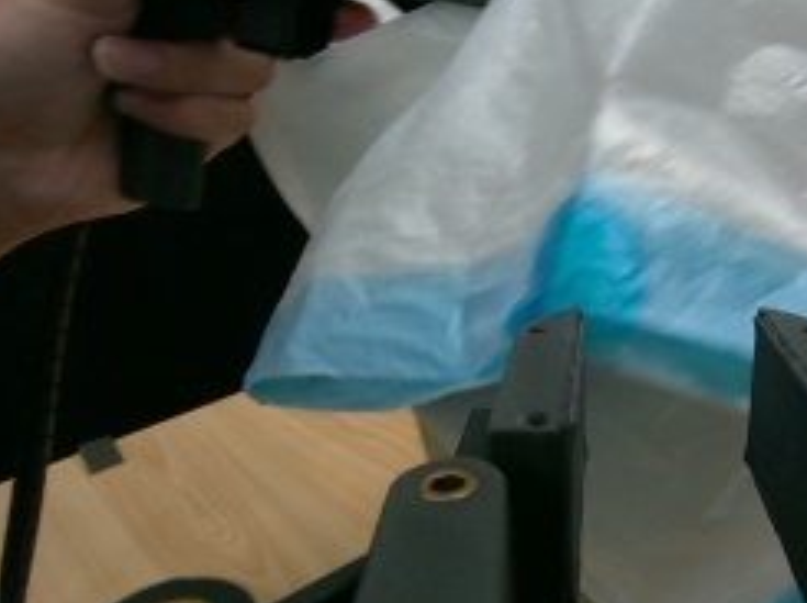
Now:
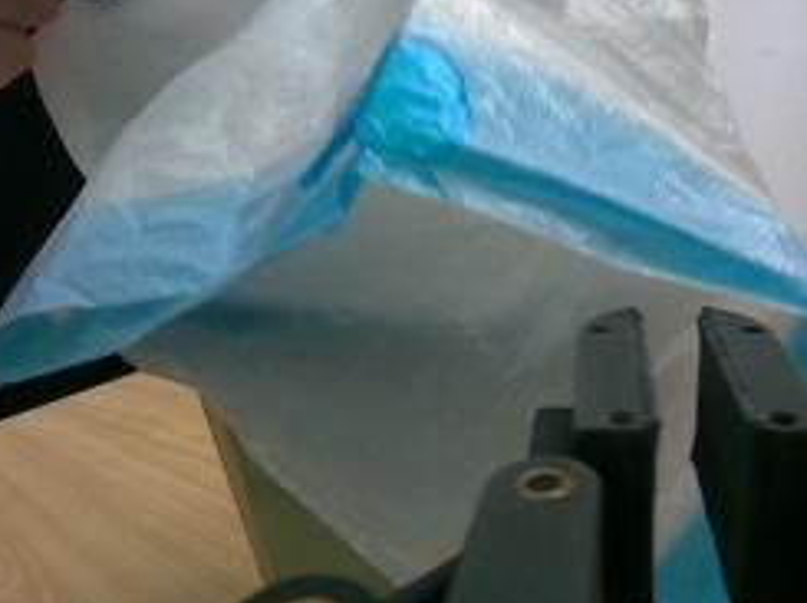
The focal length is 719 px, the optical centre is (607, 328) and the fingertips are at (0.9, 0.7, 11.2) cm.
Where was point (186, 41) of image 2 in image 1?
[380, 93]
